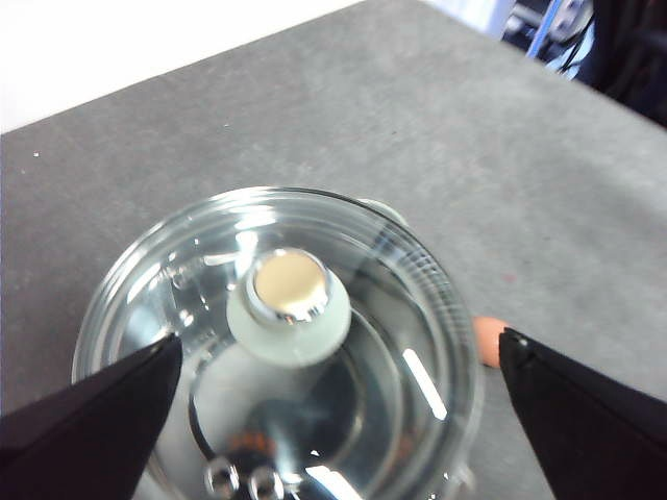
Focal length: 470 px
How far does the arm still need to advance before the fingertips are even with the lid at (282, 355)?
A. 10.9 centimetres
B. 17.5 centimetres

A. 10.9 centimetres

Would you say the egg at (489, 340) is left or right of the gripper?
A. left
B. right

B. right

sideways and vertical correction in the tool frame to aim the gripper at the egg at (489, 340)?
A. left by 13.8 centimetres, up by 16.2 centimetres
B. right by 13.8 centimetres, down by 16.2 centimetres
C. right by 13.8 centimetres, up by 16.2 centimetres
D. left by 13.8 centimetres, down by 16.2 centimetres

B. right by 13.8 centimetres, down by 16.2 centimetres

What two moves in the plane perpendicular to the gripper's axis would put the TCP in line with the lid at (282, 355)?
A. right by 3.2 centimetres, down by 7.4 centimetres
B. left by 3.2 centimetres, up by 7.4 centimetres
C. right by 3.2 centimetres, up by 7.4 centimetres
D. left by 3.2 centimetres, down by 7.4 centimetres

D. left by 3.2 centimetres, down by 7.4 centimetres

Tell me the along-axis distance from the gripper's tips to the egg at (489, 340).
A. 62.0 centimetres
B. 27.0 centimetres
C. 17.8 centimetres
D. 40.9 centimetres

B. 27.0 centimetres

